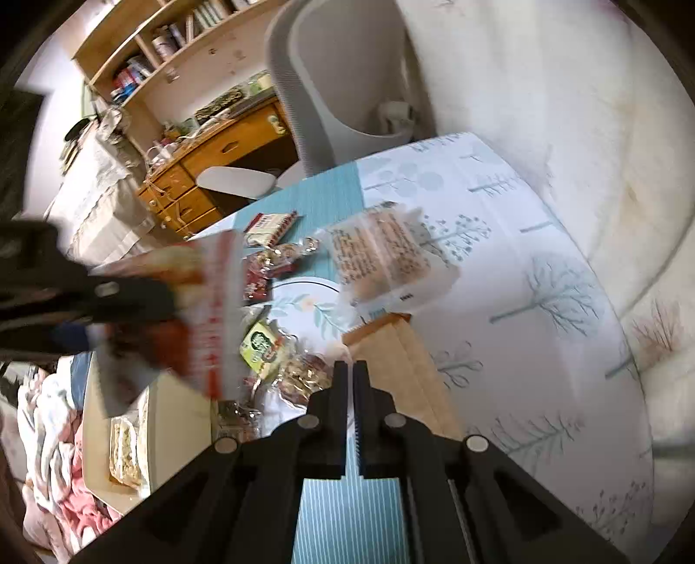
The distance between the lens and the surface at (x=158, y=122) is 104.3 cm.
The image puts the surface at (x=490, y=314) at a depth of 20.7 cm.
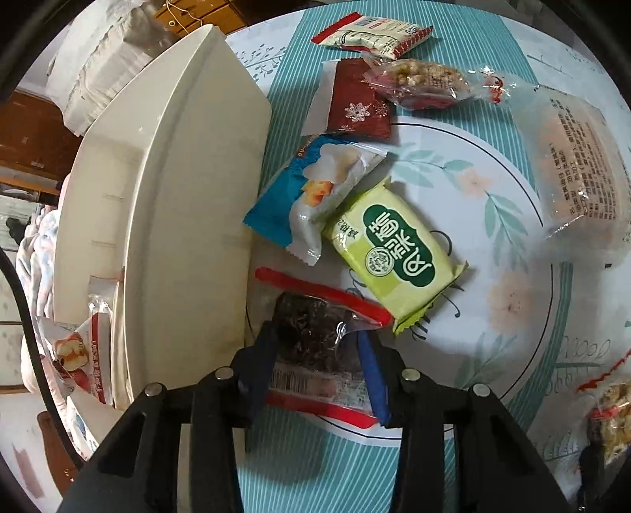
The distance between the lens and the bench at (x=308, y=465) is 13.0 cm.
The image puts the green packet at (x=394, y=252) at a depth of 10.7 cm.
